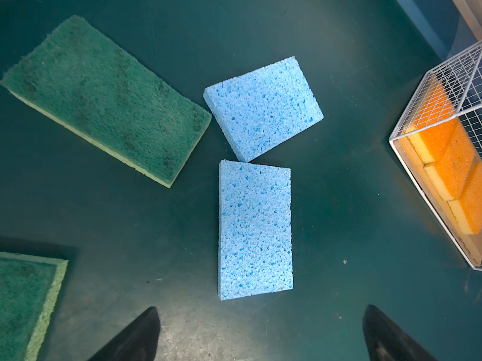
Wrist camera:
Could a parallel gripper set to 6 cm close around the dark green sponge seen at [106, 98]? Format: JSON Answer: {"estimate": false}
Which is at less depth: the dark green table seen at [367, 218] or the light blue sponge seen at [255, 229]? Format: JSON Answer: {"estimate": "light blue sponge"}
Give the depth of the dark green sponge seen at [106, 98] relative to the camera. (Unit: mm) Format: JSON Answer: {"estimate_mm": 158}
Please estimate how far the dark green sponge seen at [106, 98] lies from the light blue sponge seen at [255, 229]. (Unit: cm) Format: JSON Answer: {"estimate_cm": 15.9}
